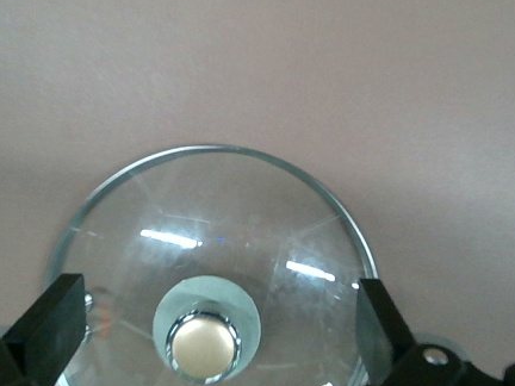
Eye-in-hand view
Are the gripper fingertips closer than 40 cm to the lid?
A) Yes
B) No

A) Yes

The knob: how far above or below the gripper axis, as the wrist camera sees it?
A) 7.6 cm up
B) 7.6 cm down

B) 7.6 cm down

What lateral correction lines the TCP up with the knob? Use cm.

1.8 cm to the left.

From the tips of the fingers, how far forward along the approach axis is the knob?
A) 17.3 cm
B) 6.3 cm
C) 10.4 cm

C) 10.4 cm

